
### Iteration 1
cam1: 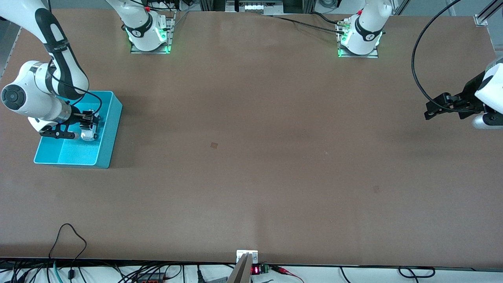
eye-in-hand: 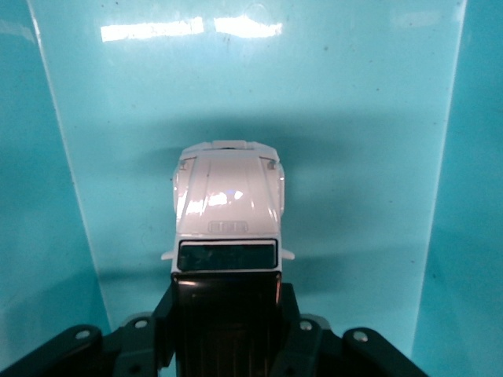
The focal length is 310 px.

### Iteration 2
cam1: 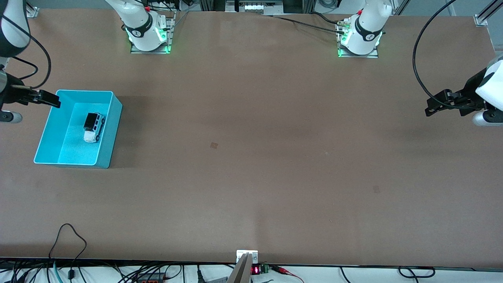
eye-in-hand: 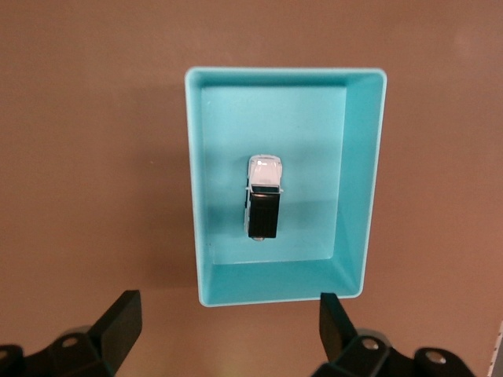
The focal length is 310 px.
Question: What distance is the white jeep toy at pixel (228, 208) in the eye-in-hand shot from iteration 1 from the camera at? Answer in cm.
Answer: 12.7 cm.

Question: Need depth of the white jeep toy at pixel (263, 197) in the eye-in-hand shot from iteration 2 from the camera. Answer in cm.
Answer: 42.9 cm.

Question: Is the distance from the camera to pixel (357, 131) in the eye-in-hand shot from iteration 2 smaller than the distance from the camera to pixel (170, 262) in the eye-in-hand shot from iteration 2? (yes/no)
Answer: Yes.

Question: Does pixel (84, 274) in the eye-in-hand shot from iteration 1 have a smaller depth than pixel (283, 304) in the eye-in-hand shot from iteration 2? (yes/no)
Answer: Yes.

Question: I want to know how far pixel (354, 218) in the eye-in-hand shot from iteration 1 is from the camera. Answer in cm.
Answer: 19.0 cm.

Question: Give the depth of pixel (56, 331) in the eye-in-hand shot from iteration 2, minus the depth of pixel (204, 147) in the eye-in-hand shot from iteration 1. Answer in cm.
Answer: 39.6 cm.

